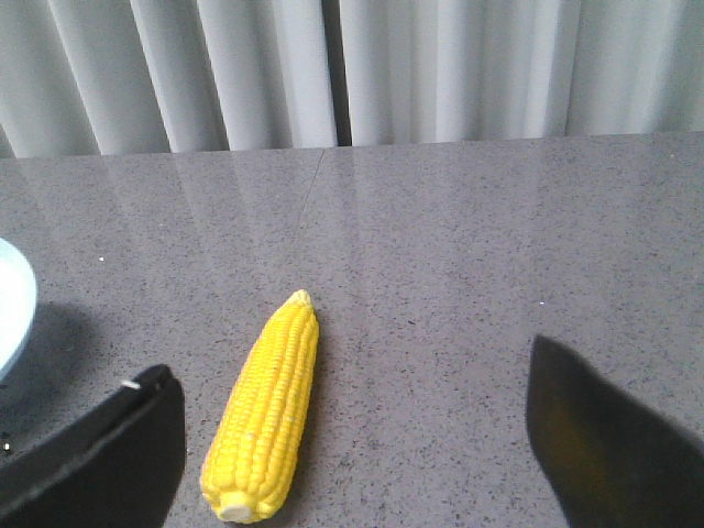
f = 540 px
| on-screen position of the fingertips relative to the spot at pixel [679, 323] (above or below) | below |
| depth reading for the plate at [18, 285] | 38.6 centimeters |
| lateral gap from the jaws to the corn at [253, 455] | 5.4 centimeters left |
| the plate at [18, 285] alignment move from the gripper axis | 23.8 centimeters left, 8.7 centimeters down |
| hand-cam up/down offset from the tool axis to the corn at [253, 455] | 13.2 centimeters down |
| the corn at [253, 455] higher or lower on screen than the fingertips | lower |
